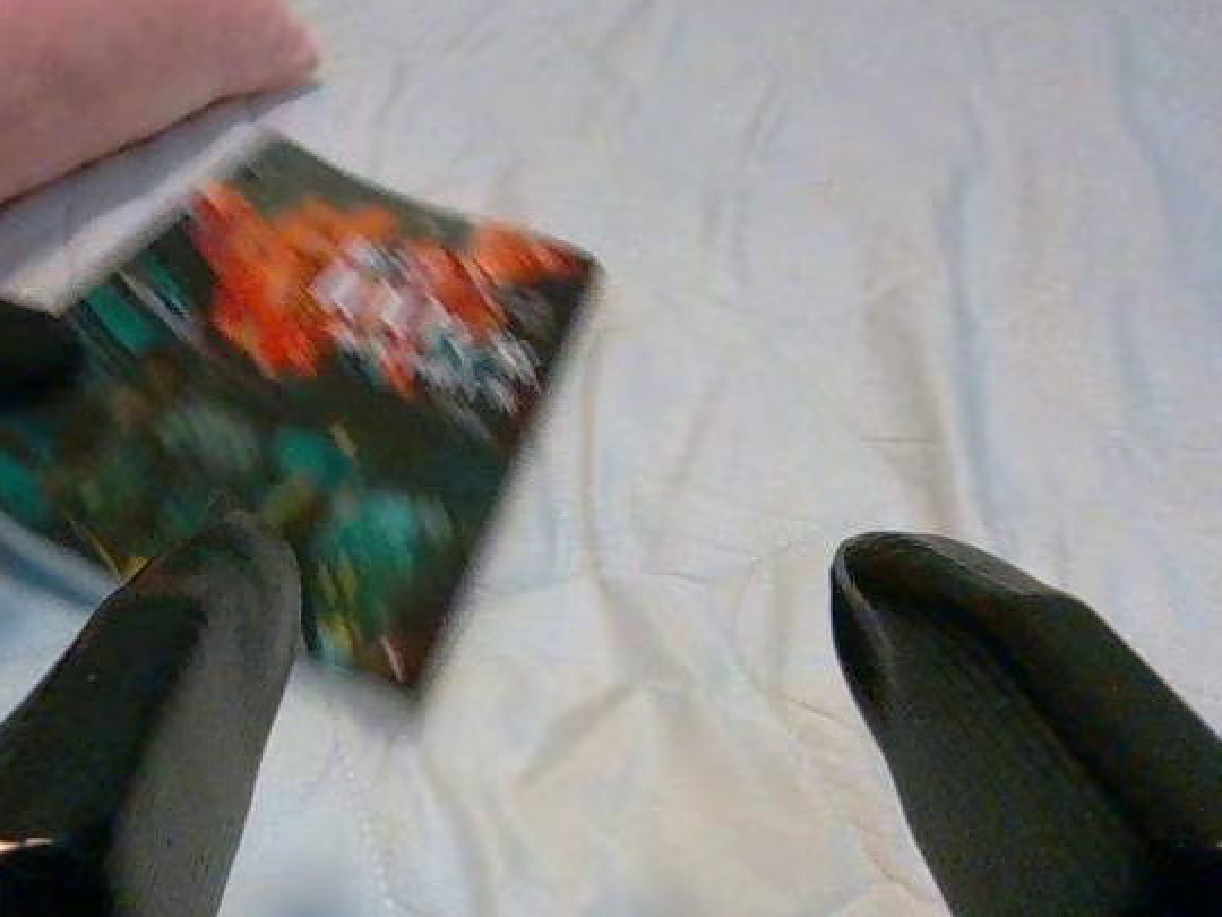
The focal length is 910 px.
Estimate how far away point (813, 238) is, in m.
0.400
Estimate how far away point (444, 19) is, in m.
0.535
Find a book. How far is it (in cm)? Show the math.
Position in the image: (324, 354)
Edges: (78, 300), (503, 486)
Apparent span = sqrt((503 - 78)^2 + (486 - 300)^2) = 464 px
Real span: about 14.5 cm
Distance from the camera = focal length * real span / apparent span = 910 * 14.5 / 464 = 28.4 cm
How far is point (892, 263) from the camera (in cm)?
39.1
